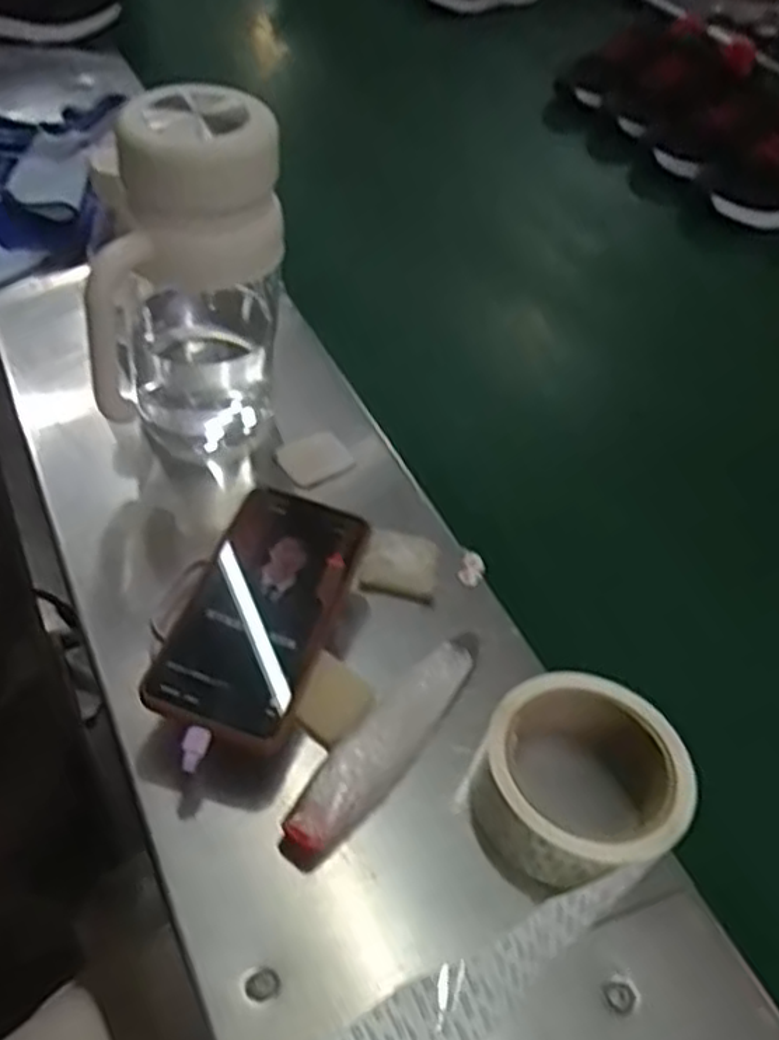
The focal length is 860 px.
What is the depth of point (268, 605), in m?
0.464
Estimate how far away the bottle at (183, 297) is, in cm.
53.9
